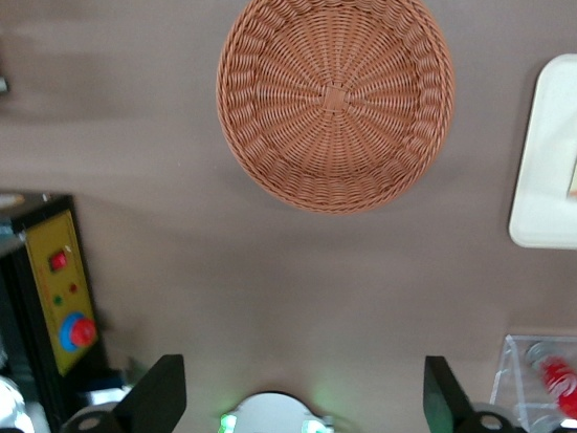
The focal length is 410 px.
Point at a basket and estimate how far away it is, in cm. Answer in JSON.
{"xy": [336, 77], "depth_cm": 52.7}
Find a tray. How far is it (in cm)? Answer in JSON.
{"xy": [548, 220], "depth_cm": 60.3}
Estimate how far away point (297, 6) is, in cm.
49.0
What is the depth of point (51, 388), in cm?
59.8
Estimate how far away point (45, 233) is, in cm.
56.0
